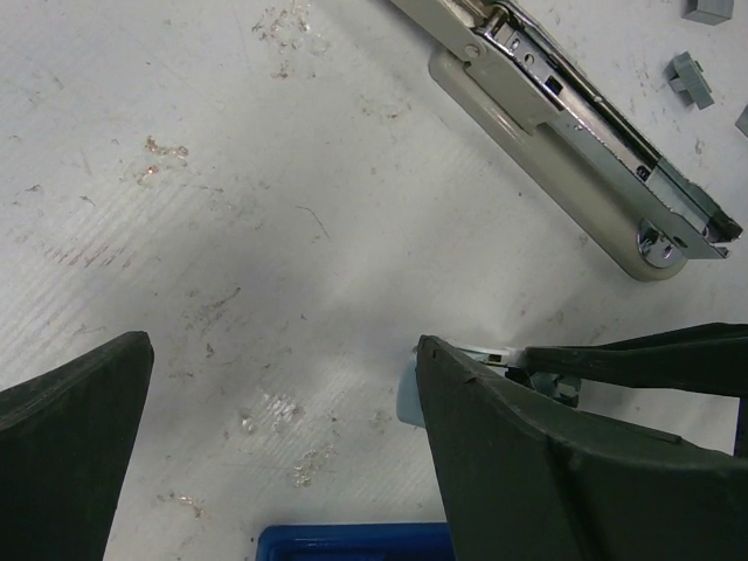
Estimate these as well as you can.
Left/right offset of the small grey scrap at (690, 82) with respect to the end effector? That's 18.1 cm right.
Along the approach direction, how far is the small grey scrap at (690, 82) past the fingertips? 13.6 cm forward.
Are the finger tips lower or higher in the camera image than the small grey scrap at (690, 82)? The finger tips are lower in the camera image.
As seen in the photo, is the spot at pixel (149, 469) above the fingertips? No.
